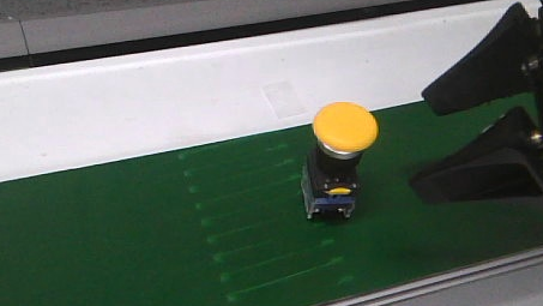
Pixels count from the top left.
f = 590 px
1. From this photo, how wide is the yellow button @ (344, 125)?
~3.7 cm
